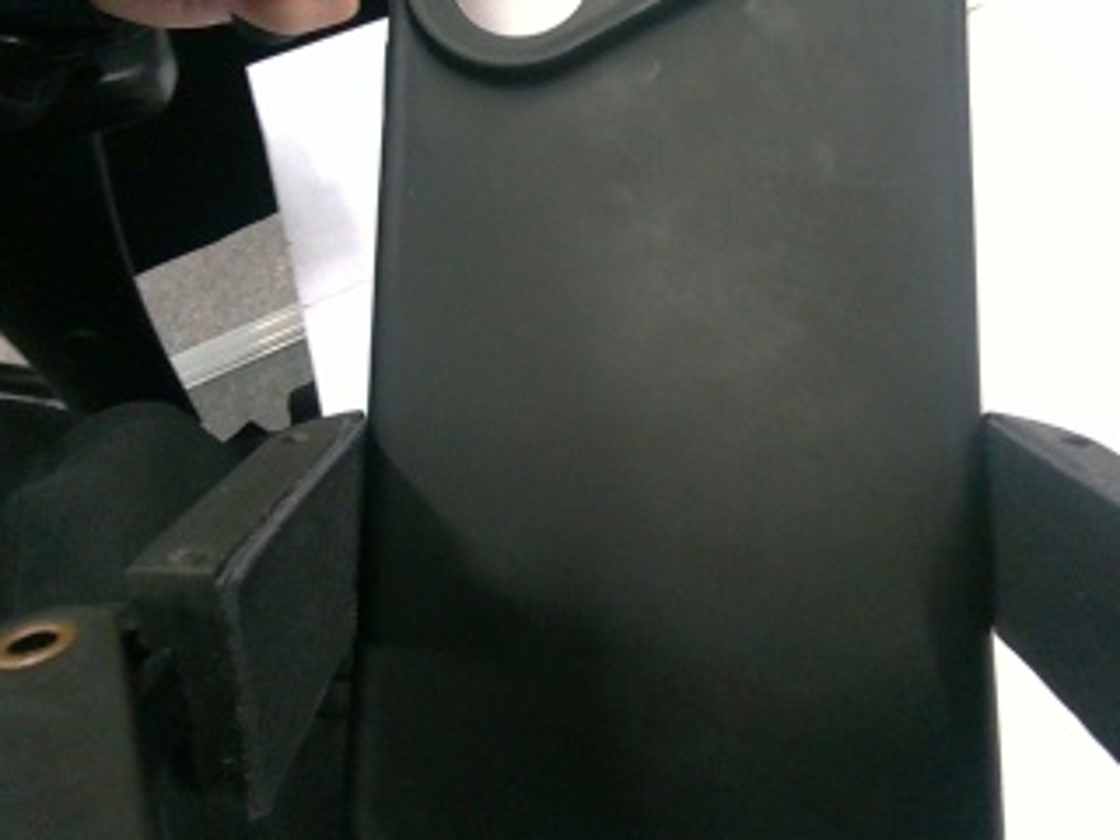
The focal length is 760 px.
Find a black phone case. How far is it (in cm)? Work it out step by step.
Position in the image: (673, 656)
Opposite edges: (372, 420), (974, 420)
Apparent size = 974 - 372 = 602 px
Real size: about 6.5 cm
Depth = focal length * real size / apparent size = 760 * 6.5 / 602 = 8.2 cm
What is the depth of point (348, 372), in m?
0.302
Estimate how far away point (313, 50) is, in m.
0.481
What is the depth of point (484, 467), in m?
0.081
